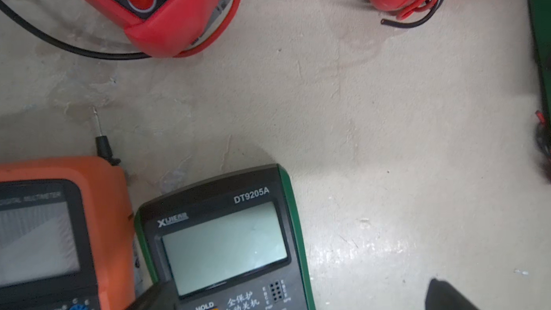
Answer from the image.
Prompt: Suppose the orange meter at (19,243) and the green meter at (232,276) trade spots. Would the orange meter at (19,243) then be the one farther right in the image?
A: yes B: no
Response: A

Prompt: Suppose the orange meter at (19,243) gets packed so it sits right over the green meter at (232,276). In the photo, does the orange meter at (19,243) move left or right?
A: left B: right
Response: B

